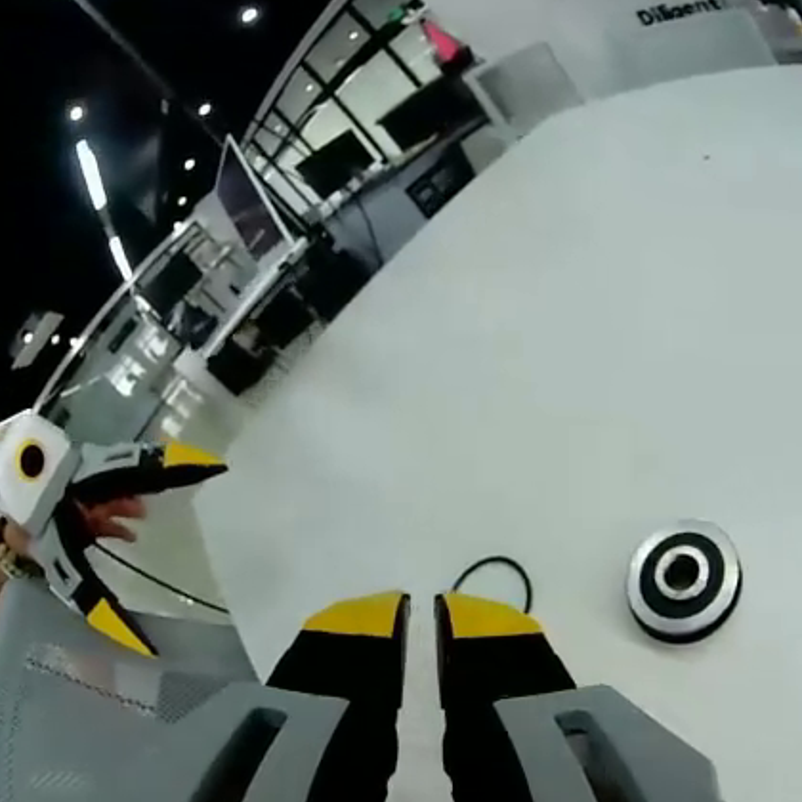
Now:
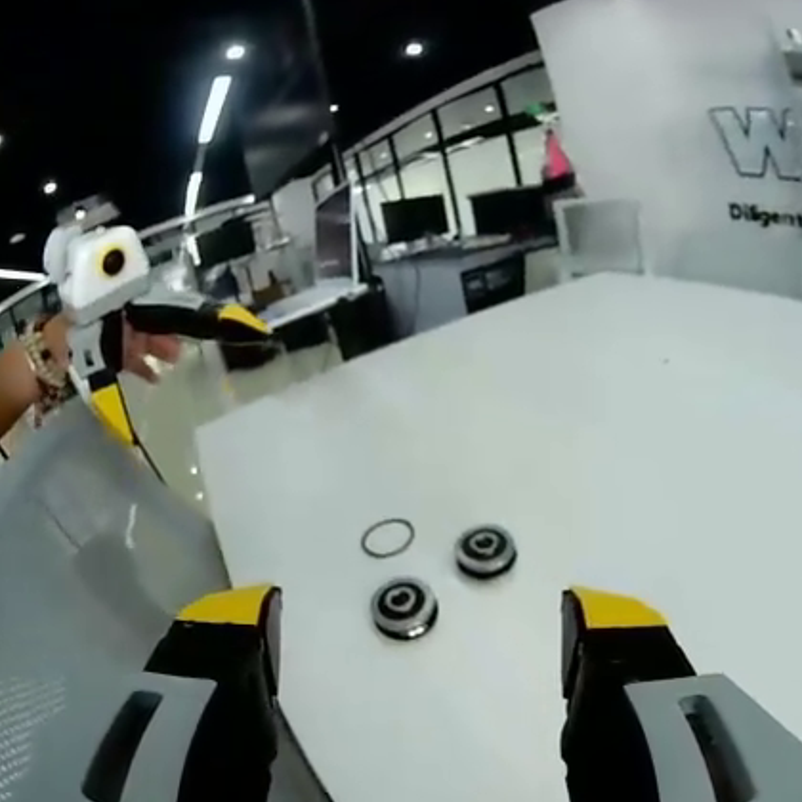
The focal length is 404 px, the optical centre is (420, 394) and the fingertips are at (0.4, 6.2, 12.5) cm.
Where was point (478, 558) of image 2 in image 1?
[676, 610]
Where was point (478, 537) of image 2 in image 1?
[665, 562]
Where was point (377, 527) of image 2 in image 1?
[467, 578]
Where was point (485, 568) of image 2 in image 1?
[698, 626]
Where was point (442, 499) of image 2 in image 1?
[537, 489]
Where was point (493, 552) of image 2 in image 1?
[703, 591]
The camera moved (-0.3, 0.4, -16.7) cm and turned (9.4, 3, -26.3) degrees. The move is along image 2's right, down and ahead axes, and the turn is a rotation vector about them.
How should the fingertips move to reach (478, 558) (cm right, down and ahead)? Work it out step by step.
In image 1: (676, 610)
Lens distortion: too large to triangulate
Depth: about 25.7 cm
Right of the camera: about 3.9 cm
Down from the camera: about 11.1 cm
Offset = (right, down, depth) - fingertips = (3.9, 11.1, 25.7) - (0.4, 6.2, 12.5) = (3.5, 4.9, 13.2) cm
If I closed now, would that point be between the fingertips? no
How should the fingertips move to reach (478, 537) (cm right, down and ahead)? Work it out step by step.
In image 1: (665, 562)
Lens distortion: too large to triangulate
Depth: about 27.1 cm
Right of the camera: about 4.0 cm
Down from the camera: about 10.1 cm
Offset = (right, down, depth) - fingertips = (4.0, 10.1, 27.1) - (0.4, 6.2, 12.5) = (3.6, 3.9, 14.6) cm
If I closed now, would that point be between the fingertips? no
